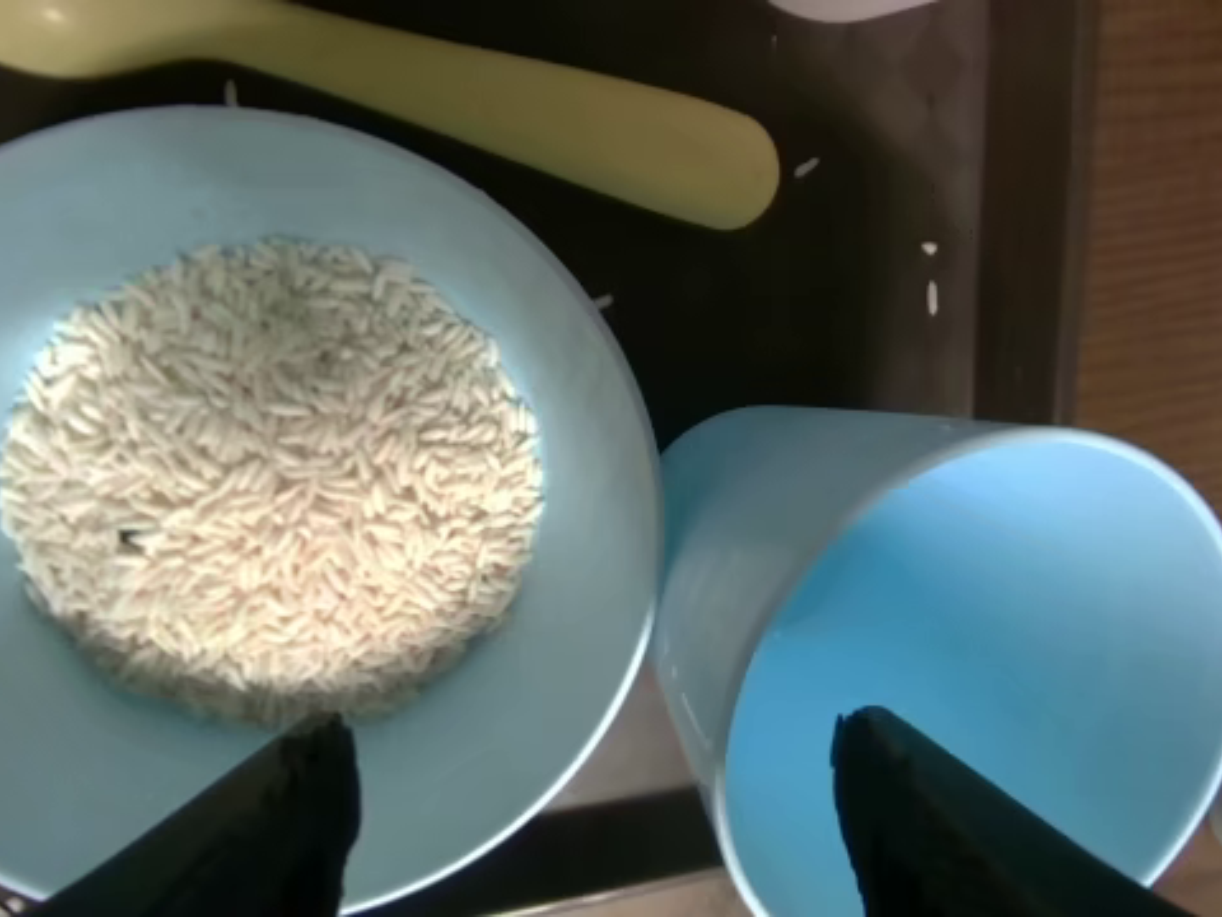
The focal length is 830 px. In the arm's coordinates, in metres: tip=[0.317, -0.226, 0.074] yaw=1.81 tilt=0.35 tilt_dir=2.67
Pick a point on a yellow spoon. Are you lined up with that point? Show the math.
Yellow spoon: pixel (647, 143)
Spot straight below the gripper: (501, 560)
Error right in the picture ~ 0.029 m
Error up in the picture ~ 0.080 m
Picture right, in the arm's axes = (cos(yaw), sin(yaw)) = (cos(1.81), sin(1.81)) = (-0.237, 0.972)
Picture up, in the arm's axes = (-sin(yaw), cos(yaw)) = (-0.972, -0.237)
Move = error right * picture right + error up * picture up = 0.029 * (-0.237, 0.972) + 0.080 * (-0.972, -0.237) = (-0.085, 0.009) m
New position = tip + move = (0.317, -0.226) + (-0.085, 0.009) = (0.232, -0.217) m
Length of the move = sqrt((-0.085)**2 + 0.009**2) = 0.085 m
Lined up (within 0.02 m)? 0.085 >= 0.02, so no
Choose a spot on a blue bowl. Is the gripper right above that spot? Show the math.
Blue bowl: pixel (31, 765)
Spot straight below the gripper: (501, 560)
Error right in the picture ~ -0.078 m
Error up in the picture ~ -0.022 m
Picture right, in the arm's axes = (cos(yaw), sin(yaw)) = (cos(1.81), sin(1.81)) = (-0.237, 0.972)
Picture up, in the arm's axes = (-sin(yaw), cos(yaw)) = (-0.972, -0.237)
Move = error right * picture right + error up * picture up = -0.078 * (-0.237, 0.972) + (-0.022) * (-0.972, -0.237) = (0.040, -0.071) m
New position = tip + move = (0.317, -0.226) + (0.040, -0.071) = (0.357, -0.297) m
Length of the move = sqrt(0.040**2 + (-0.071)**2) = 0.081 m
Lined up (within 0.02 m)? 0.081 >= 0.02, so no
